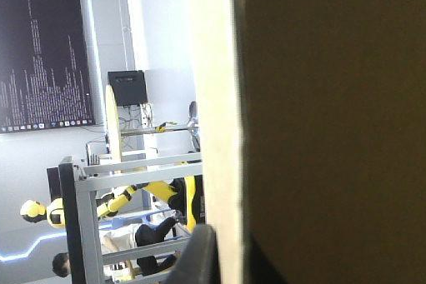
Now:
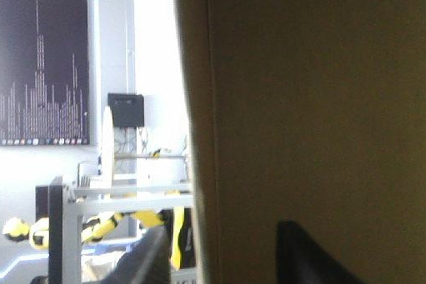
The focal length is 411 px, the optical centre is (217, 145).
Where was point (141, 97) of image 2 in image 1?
[141, 73]
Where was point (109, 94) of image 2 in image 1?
[109, 73]
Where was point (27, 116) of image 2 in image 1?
[30, 101]
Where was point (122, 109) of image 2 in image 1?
[123, 87]
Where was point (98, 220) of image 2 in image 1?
[112, 195]
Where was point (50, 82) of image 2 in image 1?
[49, 65]
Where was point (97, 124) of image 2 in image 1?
[100, 104]
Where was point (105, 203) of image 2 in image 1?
[117, 178]
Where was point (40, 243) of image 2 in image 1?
[58, 221]
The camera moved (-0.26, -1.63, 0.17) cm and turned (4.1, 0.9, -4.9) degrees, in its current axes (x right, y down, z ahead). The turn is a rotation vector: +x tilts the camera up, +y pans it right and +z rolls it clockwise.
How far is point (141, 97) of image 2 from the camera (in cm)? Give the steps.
Match in image 1: (141, 73)
Lens distortion: small
Without the rotation = (141, 73) rotated by (-4.1, -0.9, 4.9) degrees = (140, 96)
Parallax in x = 140 - 141 = -1 px, too small to triangulate
Estimated depth ~ 566.8 cm
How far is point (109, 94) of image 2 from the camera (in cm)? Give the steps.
Match in image 1: (109, 73)
Lens distortion: small
Without the rotation = (109, 73) rotated by (-4.1, -0.9, 4.9) degrees = (109, 94)
Parallax in x = 109 - 109 = 0 px, too small to triangulate
Estimated depth ~ 558.6 cm
